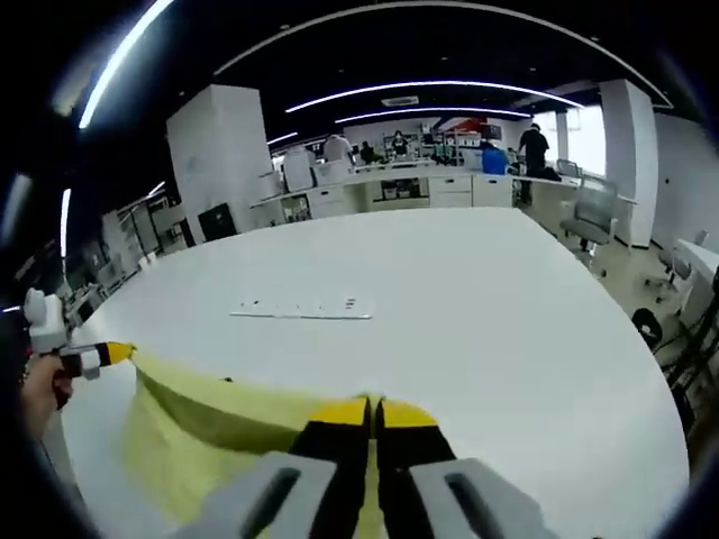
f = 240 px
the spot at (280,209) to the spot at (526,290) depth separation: 235 cm
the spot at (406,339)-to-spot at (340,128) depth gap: 466 cm
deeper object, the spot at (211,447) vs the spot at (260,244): the spot at (260,244)
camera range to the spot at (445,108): 434 cm
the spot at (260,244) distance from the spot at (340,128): 572 cm
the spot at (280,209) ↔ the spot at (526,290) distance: 291 cm
